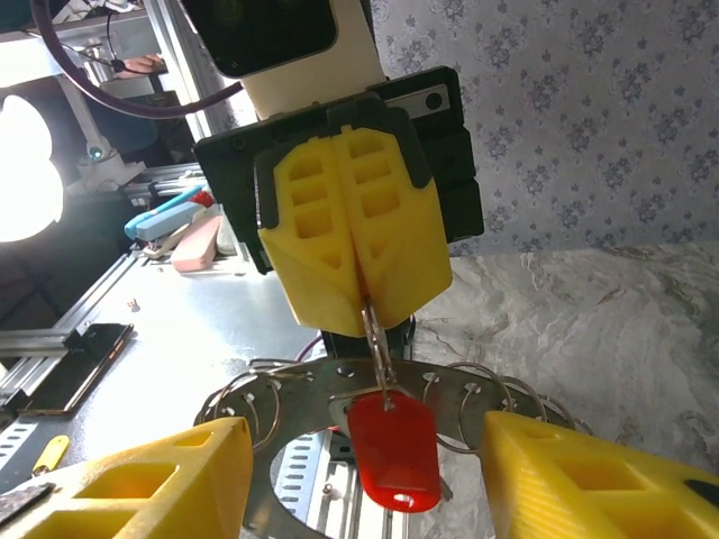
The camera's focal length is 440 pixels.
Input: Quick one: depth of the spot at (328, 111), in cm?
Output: about 15.0 cm
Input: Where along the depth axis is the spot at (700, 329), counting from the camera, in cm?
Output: about 50.6 cm
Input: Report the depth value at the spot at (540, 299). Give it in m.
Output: about 0.592 m
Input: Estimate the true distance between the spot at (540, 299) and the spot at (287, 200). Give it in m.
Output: about 0.540 m
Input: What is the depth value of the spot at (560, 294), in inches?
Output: about 23.3 in
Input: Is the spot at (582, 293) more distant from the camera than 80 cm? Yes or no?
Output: no
